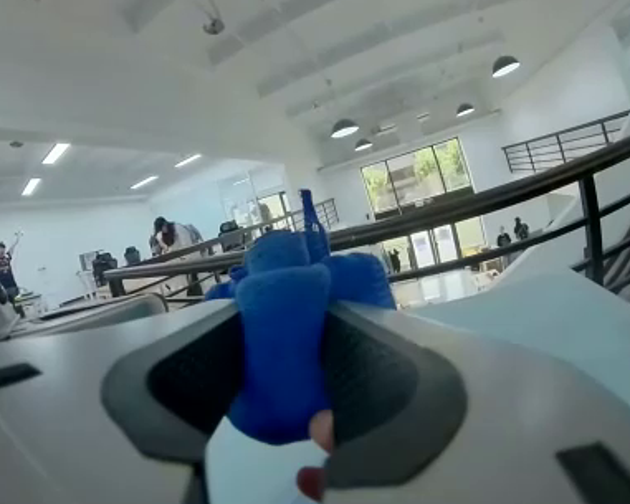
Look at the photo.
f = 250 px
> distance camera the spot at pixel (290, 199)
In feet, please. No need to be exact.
The depth is 17 ft.
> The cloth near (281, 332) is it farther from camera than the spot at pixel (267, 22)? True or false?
false
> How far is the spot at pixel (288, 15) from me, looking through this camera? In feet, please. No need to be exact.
About 7 ft from the camera.
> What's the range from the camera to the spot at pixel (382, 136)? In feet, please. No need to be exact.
Somewhere near 19 ft.
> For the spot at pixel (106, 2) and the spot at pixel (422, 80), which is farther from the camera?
Farther: the spot at pixel (422, 80)
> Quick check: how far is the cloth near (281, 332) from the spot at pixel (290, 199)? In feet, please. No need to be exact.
Roughly 18 ft in a straight line.
